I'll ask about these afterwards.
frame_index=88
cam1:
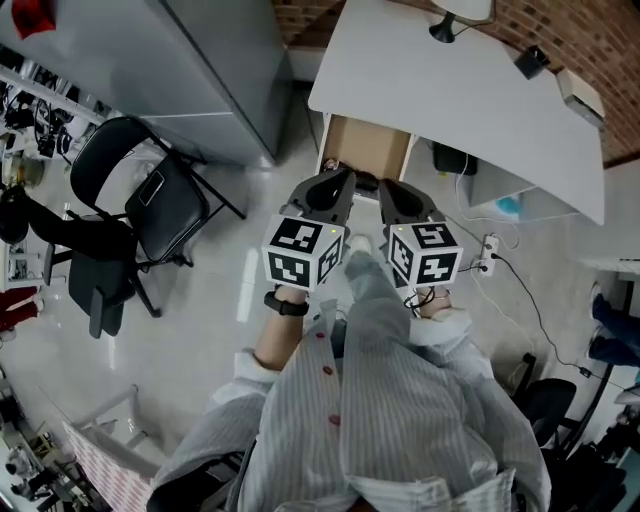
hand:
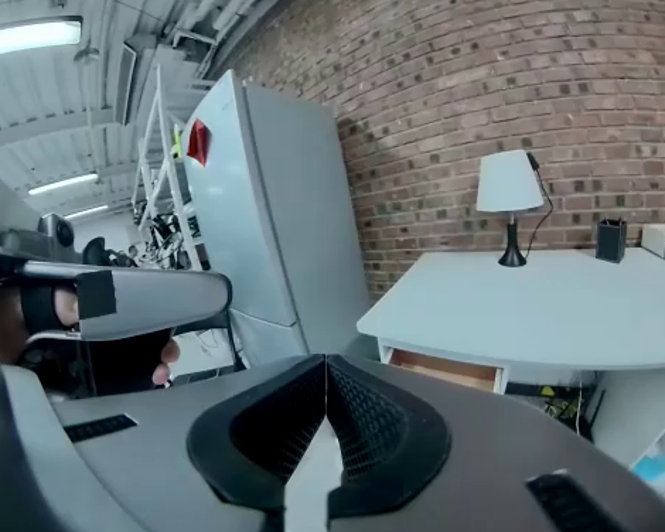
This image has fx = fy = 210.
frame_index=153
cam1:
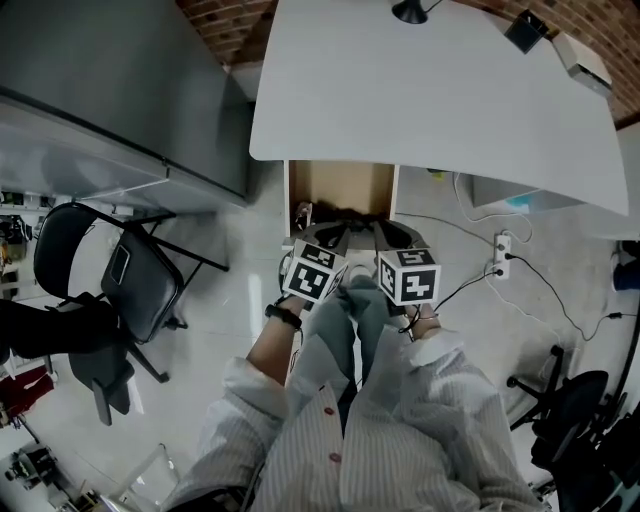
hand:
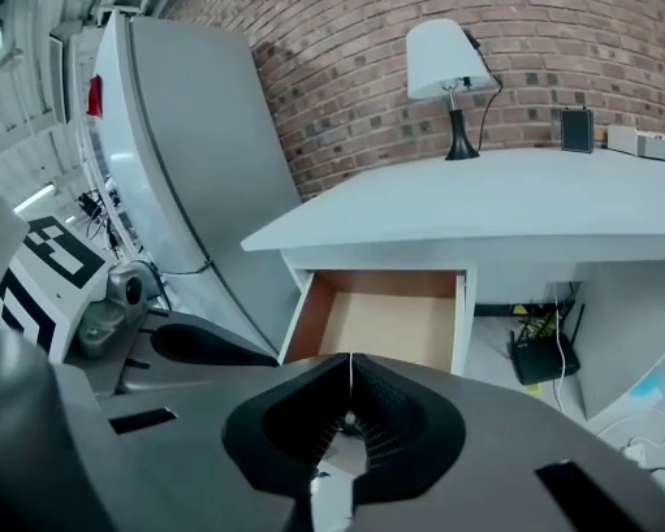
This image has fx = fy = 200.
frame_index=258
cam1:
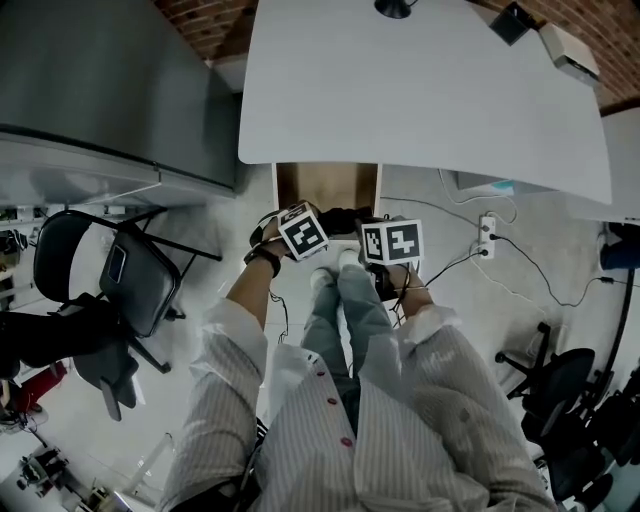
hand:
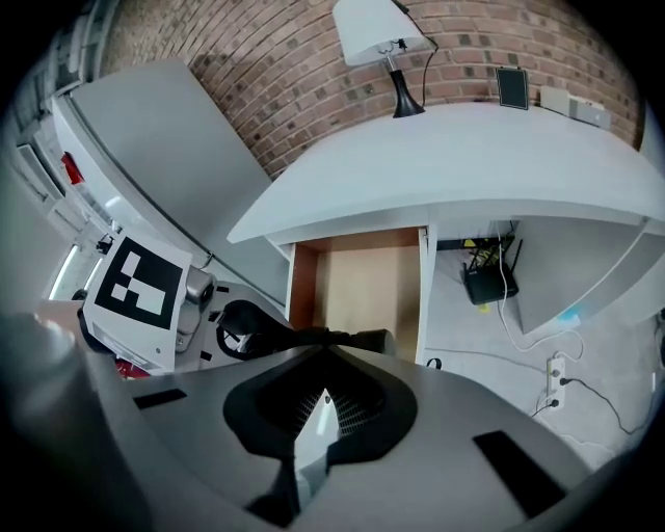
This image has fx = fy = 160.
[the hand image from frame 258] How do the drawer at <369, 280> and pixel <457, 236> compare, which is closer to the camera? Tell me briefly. That's the drawer at <369, 280>.
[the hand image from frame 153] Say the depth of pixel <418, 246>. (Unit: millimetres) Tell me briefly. 225mm from the camera.
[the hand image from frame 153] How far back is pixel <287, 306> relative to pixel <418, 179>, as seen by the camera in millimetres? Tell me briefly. Approximately 430mm.
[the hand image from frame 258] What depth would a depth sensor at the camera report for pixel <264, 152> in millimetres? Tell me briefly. Around 636mm.
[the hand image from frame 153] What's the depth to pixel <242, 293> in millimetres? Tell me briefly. Maybe 609mm.
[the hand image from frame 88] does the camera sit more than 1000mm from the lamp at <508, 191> No.
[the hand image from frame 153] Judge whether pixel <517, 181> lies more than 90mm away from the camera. Yes.
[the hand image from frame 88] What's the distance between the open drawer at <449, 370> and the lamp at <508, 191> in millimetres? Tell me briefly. Straight line: 524mm.
